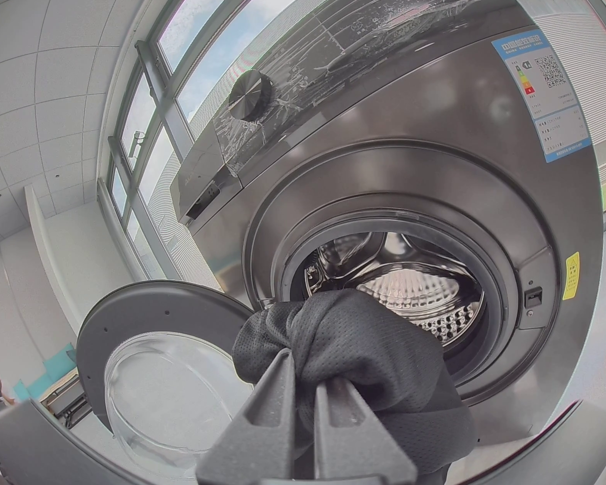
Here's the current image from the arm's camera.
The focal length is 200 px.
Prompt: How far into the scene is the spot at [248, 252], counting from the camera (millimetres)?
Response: 320 millimetres

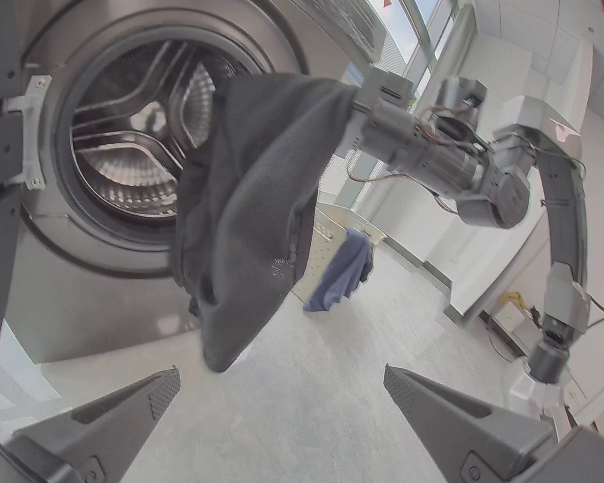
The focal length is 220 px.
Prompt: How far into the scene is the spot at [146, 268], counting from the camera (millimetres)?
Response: 318 millimetres

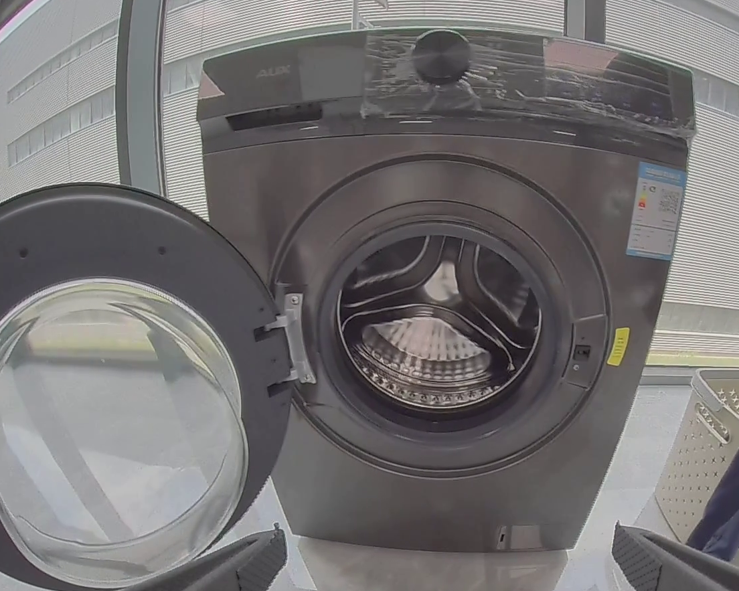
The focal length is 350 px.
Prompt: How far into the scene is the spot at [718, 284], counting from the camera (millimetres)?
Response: 966 millimetres

